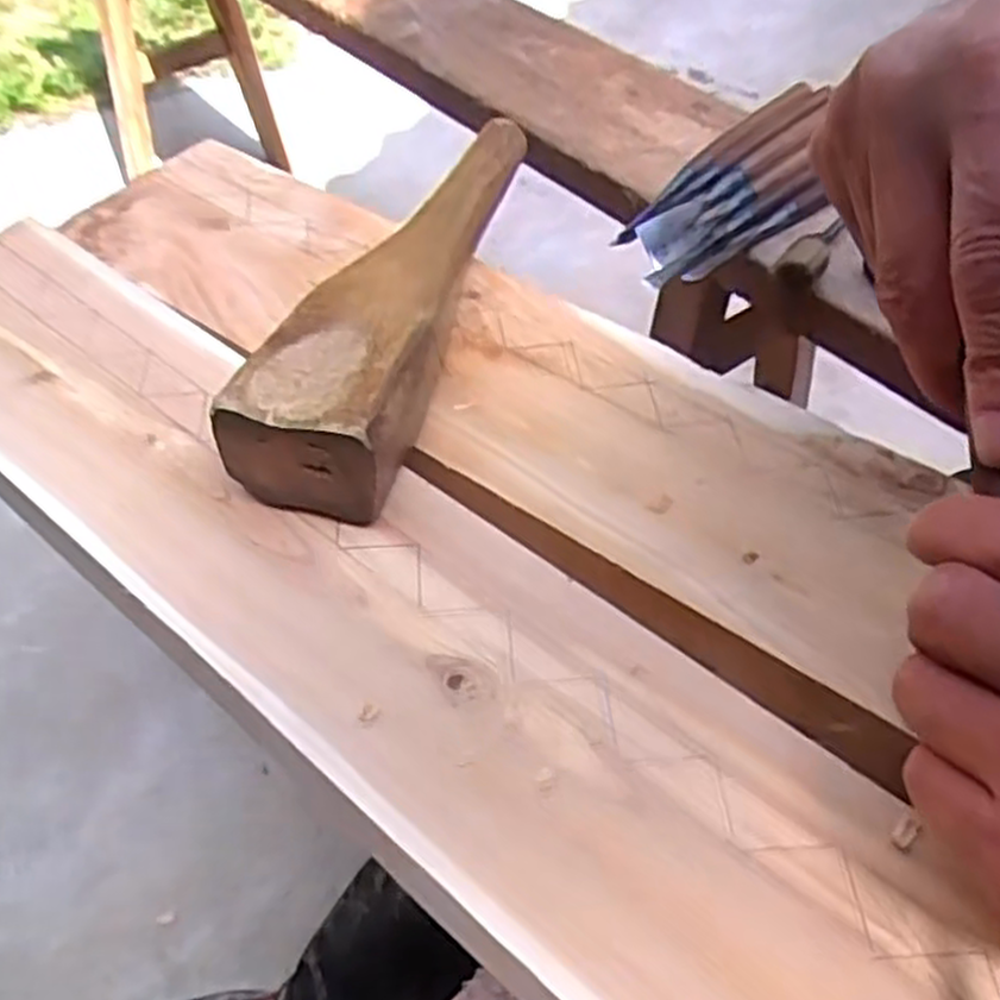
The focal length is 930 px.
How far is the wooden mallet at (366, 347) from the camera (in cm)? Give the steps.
Endpoints: (494, 120), (304, 511)
Actual size ≈ 20.0 cm
Size in pixels = sqrt((494 - 304)^2 + (511 - 120)^2) = 435 px
Depth = focal length * actual size / size in pixels = 930 * 20.0 / 435 = 42.8 cm
